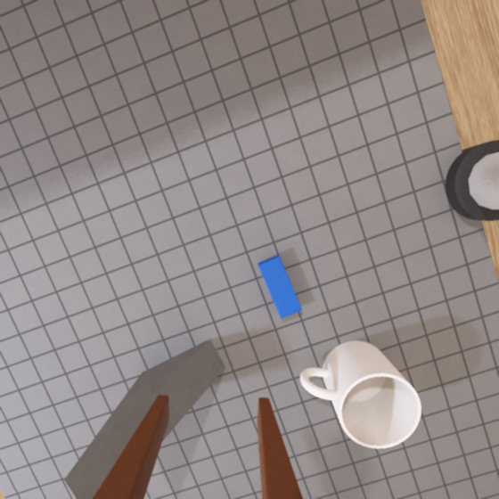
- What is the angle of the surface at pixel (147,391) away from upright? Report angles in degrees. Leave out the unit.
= 0
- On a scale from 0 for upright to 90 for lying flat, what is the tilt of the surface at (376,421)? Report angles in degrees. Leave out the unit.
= 0
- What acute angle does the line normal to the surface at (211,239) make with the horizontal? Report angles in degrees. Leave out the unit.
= 90
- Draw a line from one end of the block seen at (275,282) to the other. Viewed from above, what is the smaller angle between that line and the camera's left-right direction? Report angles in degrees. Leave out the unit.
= 67
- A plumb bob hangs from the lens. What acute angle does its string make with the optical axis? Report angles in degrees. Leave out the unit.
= 7
